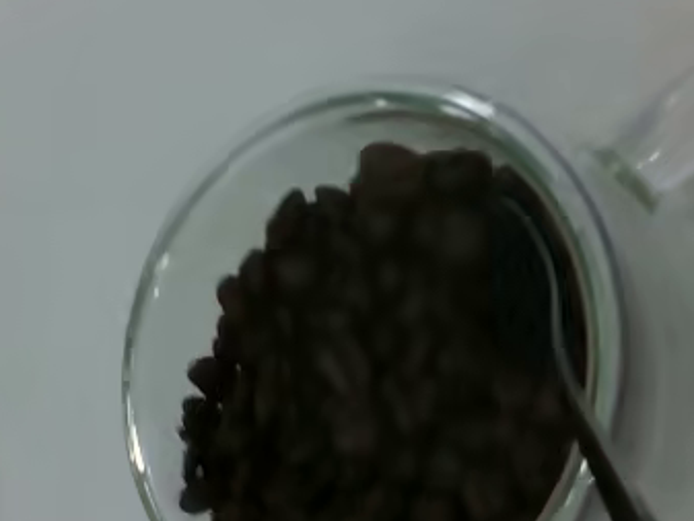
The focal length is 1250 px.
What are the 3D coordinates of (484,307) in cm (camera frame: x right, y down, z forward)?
(2.1, 0.7, 19.2)

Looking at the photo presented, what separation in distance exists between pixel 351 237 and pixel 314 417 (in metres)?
0.030

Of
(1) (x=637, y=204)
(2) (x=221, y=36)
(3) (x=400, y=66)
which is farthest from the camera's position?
(2) (x=221, y=36)

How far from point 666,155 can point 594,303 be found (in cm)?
7.5

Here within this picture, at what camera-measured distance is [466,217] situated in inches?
7.68

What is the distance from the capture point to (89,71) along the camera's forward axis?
33.9cm

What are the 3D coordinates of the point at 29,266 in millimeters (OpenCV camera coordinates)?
(-87, 1, 340)

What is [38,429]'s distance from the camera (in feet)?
1.074

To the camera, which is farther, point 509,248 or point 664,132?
point 664,132

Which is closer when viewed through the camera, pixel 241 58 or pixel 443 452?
pixel 443 452

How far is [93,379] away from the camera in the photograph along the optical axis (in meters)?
0.320

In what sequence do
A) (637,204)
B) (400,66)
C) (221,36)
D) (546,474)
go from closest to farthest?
(546,474), (637,204), (400,66), (221,36)

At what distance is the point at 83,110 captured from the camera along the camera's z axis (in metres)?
0.338

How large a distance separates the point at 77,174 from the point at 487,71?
0.395 feet

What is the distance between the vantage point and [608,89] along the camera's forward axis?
25.8cm

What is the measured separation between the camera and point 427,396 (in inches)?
7.59

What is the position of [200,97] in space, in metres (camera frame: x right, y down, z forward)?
(-0.037, -0.041, 0.316)

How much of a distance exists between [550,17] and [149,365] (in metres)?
0.115

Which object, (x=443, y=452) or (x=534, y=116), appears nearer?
(x=443, y=452)

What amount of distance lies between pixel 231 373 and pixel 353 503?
32 mm

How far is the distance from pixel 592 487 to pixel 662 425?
0.203 ft

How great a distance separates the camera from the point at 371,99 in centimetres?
21.2

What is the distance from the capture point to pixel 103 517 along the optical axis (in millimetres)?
310
